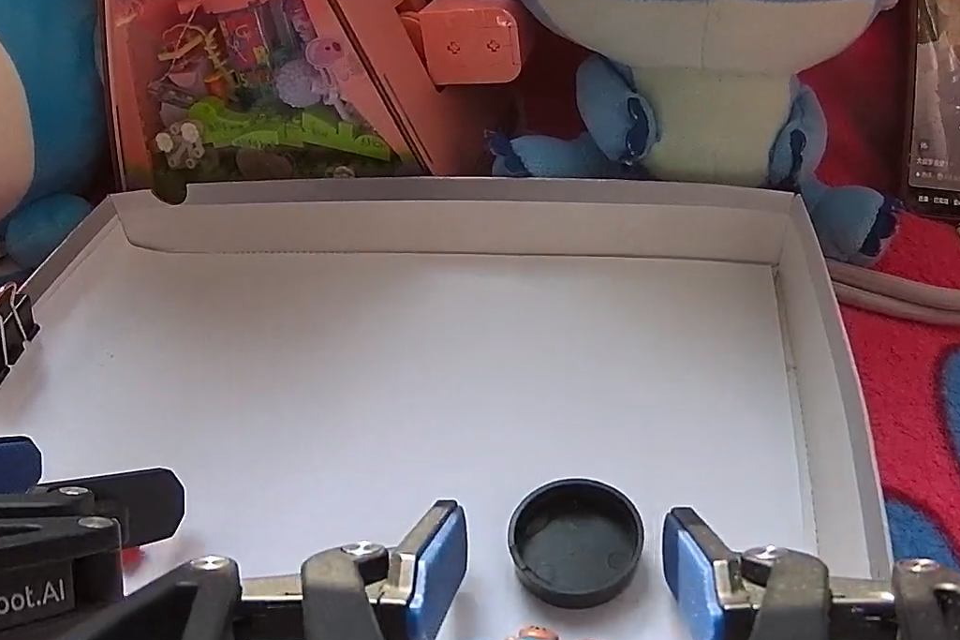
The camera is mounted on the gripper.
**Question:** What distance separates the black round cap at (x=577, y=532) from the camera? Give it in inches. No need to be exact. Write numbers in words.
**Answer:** seven inches

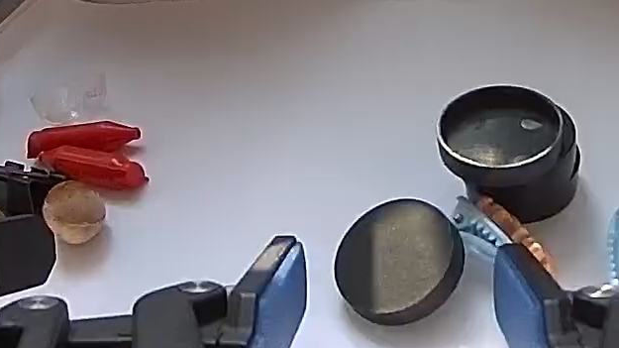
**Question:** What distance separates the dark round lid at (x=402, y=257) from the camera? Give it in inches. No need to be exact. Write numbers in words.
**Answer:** seven inches

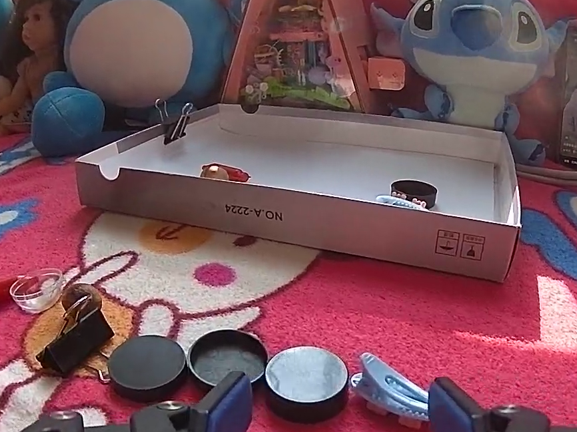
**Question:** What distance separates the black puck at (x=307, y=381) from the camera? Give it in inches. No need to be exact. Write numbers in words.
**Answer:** seven inches

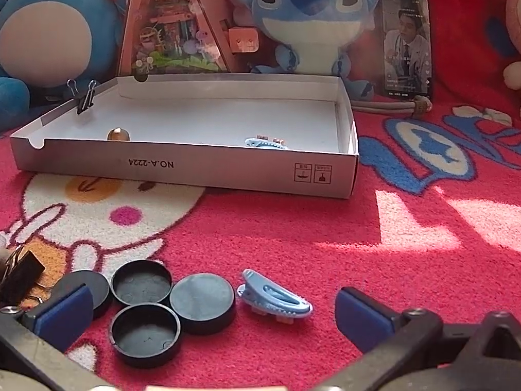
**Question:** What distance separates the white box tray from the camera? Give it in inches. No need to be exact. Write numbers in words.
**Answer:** sixteen inches

